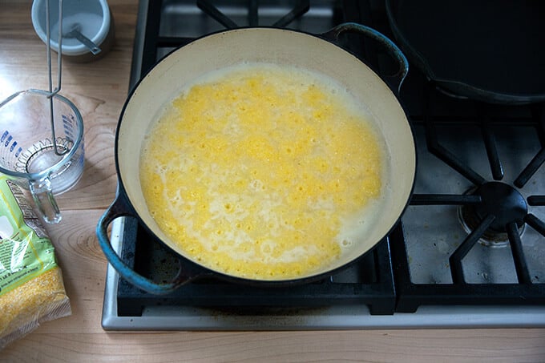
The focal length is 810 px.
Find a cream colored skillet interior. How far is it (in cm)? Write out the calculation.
Pixel: (277, 54)
Edge pixels: (135, 90), (412, 136)
Size in pixels = √((412 − 135)² + (136 − 90)²) = 281 px
True size ≈ 33.9 cm
Depth = focal length × true size / size in pixels = 810 × 33.9 / 281 = 97.7 cm
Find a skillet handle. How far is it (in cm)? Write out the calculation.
Pixel: (123, 267)
Edge pixels: (102, 215), (166, 293)
Size in pixels = √((166 − 102)² + (293 − 215)²) = 101 px
True size ≈ 10.0 cm
Depth = focal length × true size / size in pixels = 810 × 10.0 / 101 = 80.2 cm
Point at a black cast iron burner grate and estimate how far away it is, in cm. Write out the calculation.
Pixel: (252, 297)
Edge pixels: (119, 280), (393, 290)
Size in pixels = √((393 − 119)² + (290 − 280)²) = 274 px
True size ≈ 30.5 cm
Depth = focal length × true size / size in pixels = 810 × 30.5 / 274 = 90.2 cm
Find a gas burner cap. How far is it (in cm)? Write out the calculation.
Pixel: (497, 207)
Edge pixels: (463, 227), (523, 197)
Size in pixels = √((523 − 463)² + (227 − 197)²) = 67 px
True size ≈ 7.8 cm
Depth = focal length × true size / size in pixels = 810 × 7.8 / 67 = 94.3 cm
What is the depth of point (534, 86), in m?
1.036
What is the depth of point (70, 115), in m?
0.975
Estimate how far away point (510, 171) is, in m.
1.011
